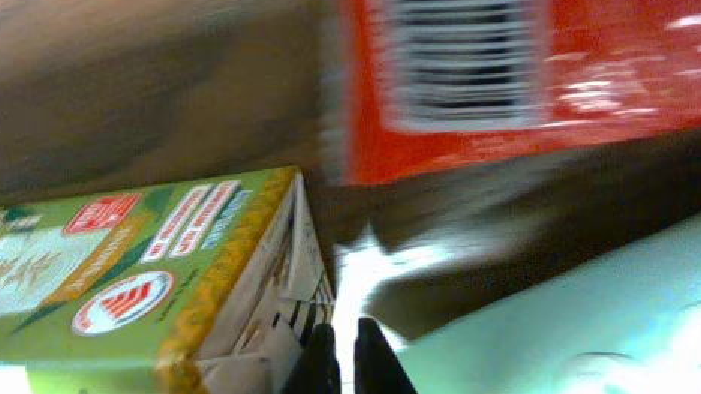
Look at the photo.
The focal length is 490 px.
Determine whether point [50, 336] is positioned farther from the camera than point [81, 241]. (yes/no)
no
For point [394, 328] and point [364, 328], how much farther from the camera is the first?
Roughly 3.2 cm farther from the camera.
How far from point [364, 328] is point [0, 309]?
roughly 6.1 cm
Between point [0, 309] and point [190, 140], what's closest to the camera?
point [0, 309]
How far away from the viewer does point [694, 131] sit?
Point [694, 131] sits about 8.7 cm away.
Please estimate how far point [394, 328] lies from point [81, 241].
Somewhere around 7.3 cm.
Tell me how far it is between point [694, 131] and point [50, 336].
Roughly 11.1 cm.
